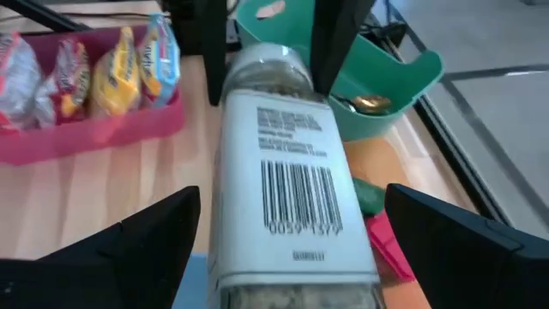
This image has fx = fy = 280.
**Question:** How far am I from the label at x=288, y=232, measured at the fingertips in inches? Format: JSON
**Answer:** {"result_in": 1.4}

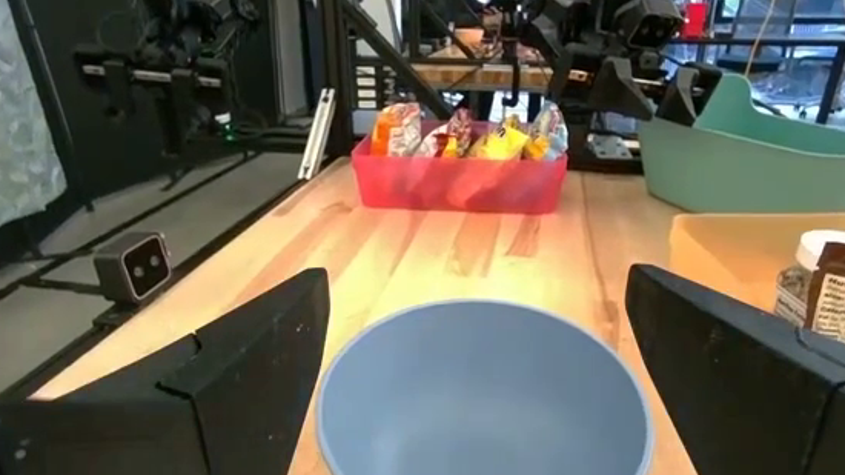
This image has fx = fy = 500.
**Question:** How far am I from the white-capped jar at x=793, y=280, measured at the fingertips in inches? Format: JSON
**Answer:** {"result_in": 10.6}

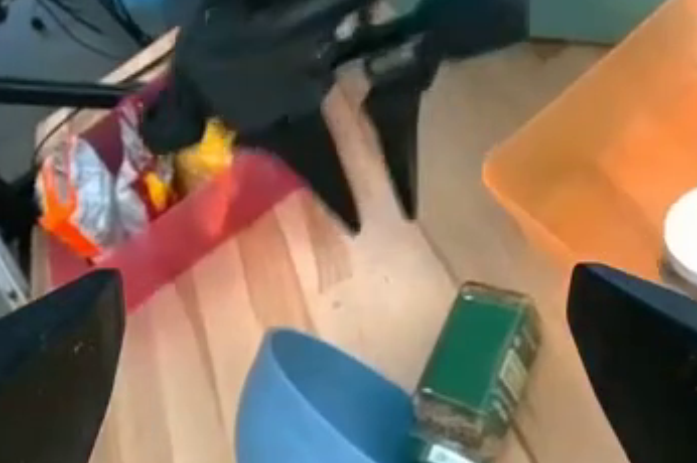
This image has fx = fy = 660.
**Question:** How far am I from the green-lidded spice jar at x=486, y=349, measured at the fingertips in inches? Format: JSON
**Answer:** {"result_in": 10.4}

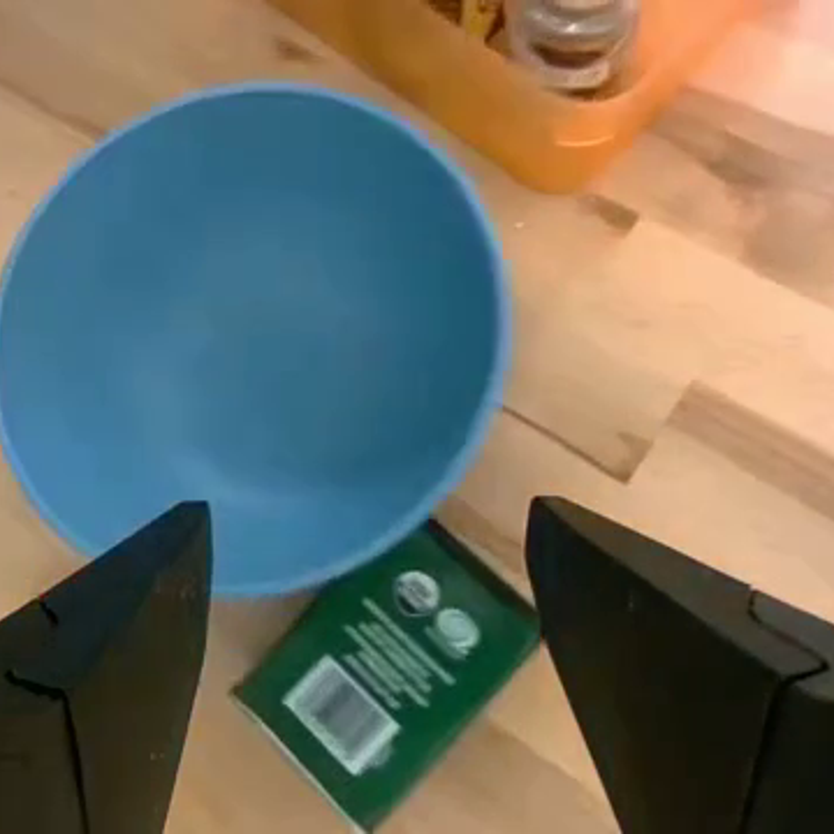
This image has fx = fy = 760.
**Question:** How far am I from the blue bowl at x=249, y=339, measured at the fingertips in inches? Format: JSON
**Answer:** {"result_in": 6.9}

